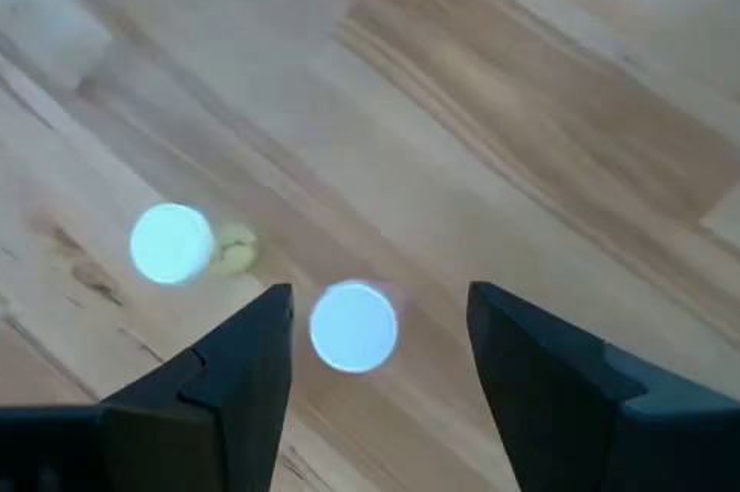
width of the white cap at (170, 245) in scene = 2.7cm
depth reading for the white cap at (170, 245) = 16.2cm
